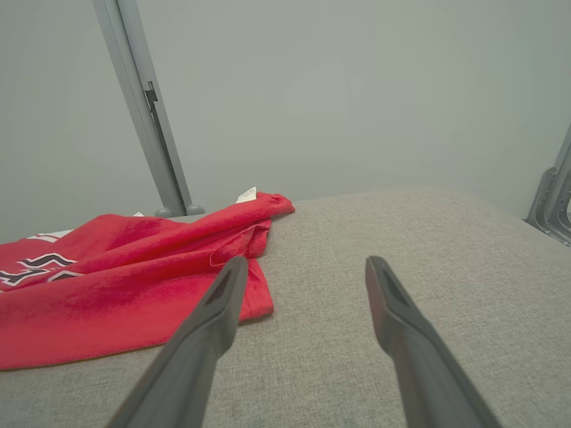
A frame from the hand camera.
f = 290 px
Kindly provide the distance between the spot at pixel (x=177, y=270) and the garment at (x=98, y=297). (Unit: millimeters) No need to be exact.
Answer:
57
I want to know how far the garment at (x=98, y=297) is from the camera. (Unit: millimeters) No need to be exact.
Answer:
217
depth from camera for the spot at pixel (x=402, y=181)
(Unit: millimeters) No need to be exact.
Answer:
724
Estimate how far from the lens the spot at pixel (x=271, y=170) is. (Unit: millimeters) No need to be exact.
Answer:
684
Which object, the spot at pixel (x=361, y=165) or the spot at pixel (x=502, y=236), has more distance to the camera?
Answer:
spot at pixel (x=361, y=165)
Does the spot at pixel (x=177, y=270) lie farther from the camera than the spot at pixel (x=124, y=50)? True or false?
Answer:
False
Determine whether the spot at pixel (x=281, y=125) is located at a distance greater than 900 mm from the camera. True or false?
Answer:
False
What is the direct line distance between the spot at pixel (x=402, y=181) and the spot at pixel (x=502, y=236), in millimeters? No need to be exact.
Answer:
467
